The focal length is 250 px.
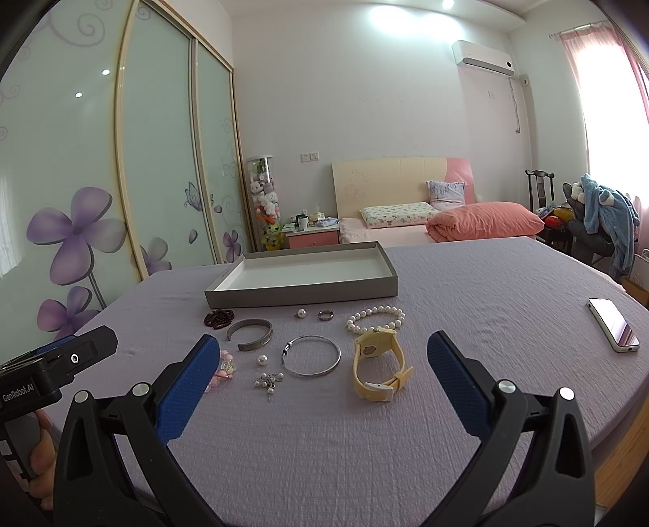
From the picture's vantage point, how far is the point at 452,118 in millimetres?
2088

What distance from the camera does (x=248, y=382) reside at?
9.56 inches

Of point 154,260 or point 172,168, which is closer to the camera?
point 154,260

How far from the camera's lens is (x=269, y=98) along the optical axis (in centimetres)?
206.8

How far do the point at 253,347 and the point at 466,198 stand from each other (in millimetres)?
2611

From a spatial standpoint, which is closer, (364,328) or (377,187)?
(364,328)

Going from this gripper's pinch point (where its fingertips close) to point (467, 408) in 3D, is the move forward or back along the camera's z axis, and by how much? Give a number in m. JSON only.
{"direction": "back", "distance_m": 0.065}

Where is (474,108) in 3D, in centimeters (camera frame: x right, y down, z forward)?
(168.3, -173.8, 202.1)

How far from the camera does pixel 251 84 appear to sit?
6.581 ft

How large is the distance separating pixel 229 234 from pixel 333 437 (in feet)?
6.454

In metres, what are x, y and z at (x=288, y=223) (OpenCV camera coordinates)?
(-0.360, -0.405, 2.489)

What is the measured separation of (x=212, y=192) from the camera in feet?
5.464

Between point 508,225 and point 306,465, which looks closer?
point 306,465

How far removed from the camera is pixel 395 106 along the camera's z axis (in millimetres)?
2085

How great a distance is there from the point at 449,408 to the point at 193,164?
1.768 metres

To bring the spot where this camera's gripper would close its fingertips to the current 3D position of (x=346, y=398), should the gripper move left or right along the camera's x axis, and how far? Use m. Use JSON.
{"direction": "right", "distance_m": 0.020}

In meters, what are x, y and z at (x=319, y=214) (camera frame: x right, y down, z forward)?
(-0.038, -0.453, 2.306)

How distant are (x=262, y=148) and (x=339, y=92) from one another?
958 millimetres

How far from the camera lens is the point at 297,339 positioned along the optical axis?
0.310 metres

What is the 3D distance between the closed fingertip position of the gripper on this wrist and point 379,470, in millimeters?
125

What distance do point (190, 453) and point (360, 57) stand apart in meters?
2.916

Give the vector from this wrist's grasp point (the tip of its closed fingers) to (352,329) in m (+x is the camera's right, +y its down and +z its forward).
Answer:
(0.035, 0.049, 0.184)

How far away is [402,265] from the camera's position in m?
0.504

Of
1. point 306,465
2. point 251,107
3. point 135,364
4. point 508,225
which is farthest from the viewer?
point 251,107

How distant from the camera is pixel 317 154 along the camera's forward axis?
2.271 m

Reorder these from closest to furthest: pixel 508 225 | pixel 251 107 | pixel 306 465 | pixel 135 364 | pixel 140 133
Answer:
1. pixel 306 465
2. pixel 135 364
3. pixel 140 133
4. pixel 508 225
5. pixel 251 107

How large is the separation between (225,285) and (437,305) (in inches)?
15.57
